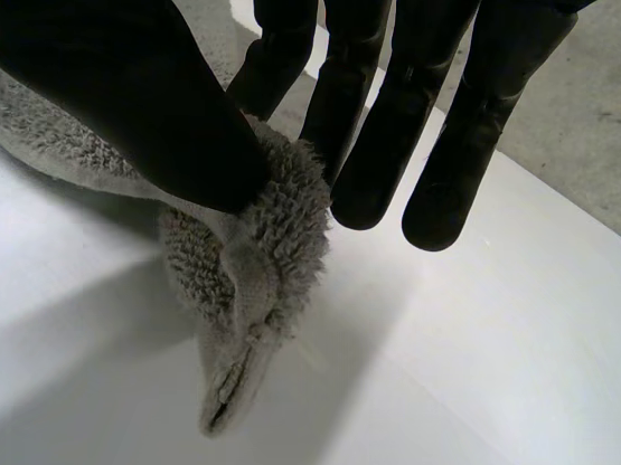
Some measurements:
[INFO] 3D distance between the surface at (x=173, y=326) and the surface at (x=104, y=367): 25 millimeters
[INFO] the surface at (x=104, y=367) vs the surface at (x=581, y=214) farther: the surface at (x=581, y=214)
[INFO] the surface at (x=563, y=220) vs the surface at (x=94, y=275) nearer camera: the surface at (x=94, y=275)
